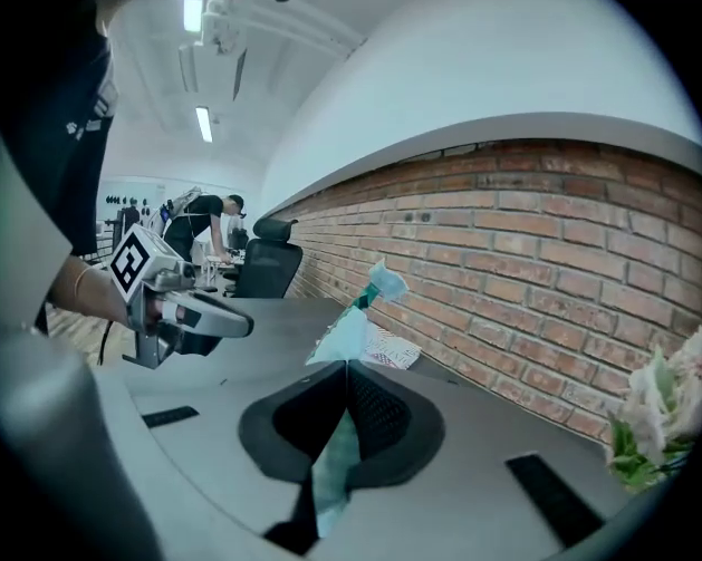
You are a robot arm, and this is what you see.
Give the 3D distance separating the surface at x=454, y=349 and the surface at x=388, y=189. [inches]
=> 25.8
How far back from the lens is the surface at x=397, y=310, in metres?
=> 0.610
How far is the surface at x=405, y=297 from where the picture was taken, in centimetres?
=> 58.5
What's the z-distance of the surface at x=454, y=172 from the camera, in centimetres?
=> 43.5
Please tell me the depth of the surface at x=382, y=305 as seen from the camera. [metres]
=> 0.672
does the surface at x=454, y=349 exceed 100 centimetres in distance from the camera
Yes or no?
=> no
